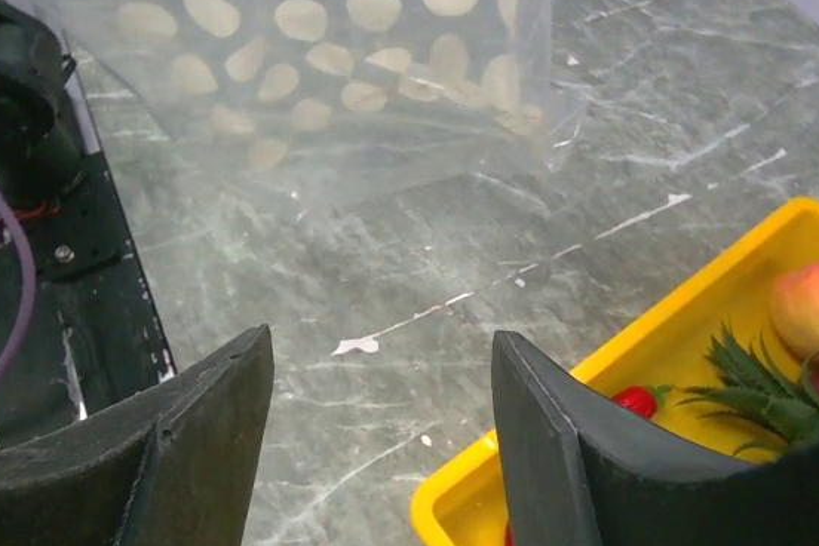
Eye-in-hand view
Report the distance the yellow tray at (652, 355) lies ahead of the fingertips along the gripper's heading. (in mm) A rough figure will do. -> 155
Relative to the TCP, is the yellow tray off to the right? Return a boolean. -> True
